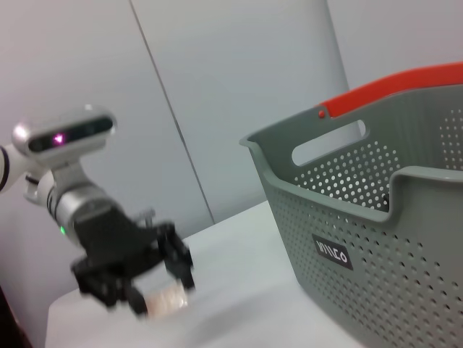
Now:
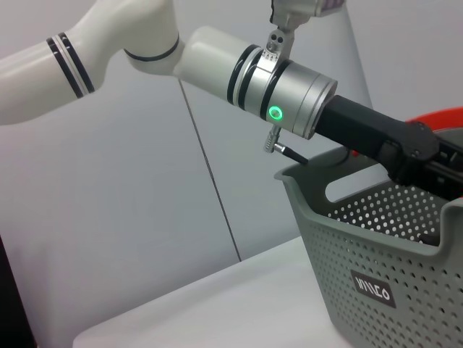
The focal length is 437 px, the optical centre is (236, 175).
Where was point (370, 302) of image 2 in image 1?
[330, 264]
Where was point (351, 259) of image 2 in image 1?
[312, 224]
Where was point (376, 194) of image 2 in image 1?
[342, 157]
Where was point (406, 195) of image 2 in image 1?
[372, 156]
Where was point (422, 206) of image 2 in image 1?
[386, 166]
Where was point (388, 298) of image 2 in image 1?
[345, 260]
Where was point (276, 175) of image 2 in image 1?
[242, 141]
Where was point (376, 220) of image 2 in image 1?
[342, 181]
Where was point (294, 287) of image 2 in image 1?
[264, 248]
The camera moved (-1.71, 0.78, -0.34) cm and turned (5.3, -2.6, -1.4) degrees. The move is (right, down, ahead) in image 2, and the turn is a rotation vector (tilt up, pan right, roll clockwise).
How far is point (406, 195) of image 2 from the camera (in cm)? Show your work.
Match in image 1: (372, 156)
Lens distortion: small
Corrected for the turn = (372, 156) rotated by (-5.3, 2.6, 1.4) degrees = (394, 200)
Disparity in x = 394 - 406 = -12 px
Pixels from centre = 394 - 236 = 158 px
Depth = (focal length * move right - pixels from centre * move ahead) / disparity = (437 * (-1.71) - 158 * (-0.34)) / (-12) = (-747.27 - (-53.72)) / (-12) = -693.55 / (-12) = 57.8 cm
